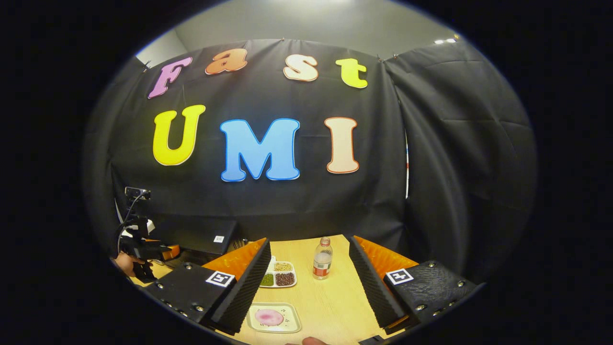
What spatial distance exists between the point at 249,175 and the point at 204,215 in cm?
33.2

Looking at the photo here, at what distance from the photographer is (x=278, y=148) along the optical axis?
25.11 inches

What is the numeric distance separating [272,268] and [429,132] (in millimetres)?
1011

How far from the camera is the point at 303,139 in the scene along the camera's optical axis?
0.659m

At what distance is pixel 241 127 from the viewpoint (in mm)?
583

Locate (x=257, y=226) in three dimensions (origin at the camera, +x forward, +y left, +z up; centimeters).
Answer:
(66.7, 23.8, -27.4)

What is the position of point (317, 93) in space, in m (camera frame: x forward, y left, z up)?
(0.641, -0.048, 0.450)

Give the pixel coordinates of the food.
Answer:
(269,316)

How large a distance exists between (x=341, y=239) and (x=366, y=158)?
1.622 feet

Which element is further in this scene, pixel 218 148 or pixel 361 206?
pixel 361 206

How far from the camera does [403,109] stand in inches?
27.05

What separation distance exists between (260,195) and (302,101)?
0.522 meters

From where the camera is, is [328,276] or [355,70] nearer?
[328,276]

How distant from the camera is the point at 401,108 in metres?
0.702

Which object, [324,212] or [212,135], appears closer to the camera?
[212,135]

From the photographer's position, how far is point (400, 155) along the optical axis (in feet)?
2.406

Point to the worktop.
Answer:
(330,306)

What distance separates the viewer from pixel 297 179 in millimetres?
681

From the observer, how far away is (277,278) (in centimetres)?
41.8
